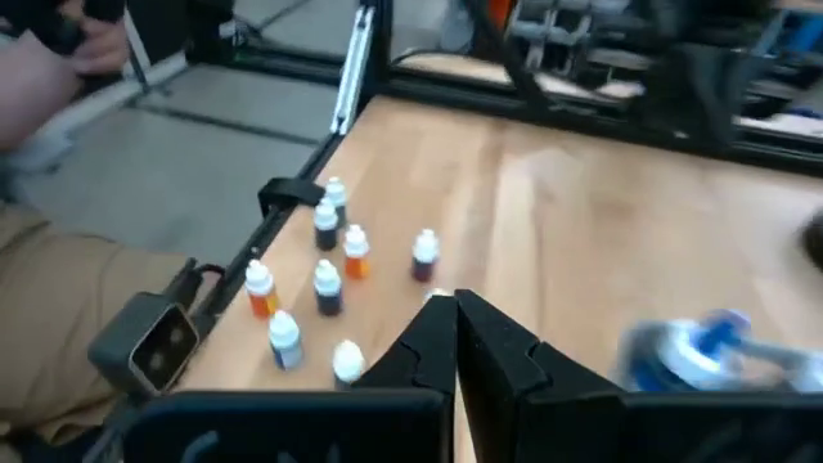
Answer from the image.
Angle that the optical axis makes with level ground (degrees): 44 degrees
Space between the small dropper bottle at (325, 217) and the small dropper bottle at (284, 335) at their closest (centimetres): 9.6 cm
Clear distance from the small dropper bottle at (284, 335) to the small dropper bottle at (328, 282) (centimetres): 3.3 cm
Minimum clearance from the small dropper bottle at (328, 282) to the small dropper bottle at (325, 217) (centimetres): 5.6 cm
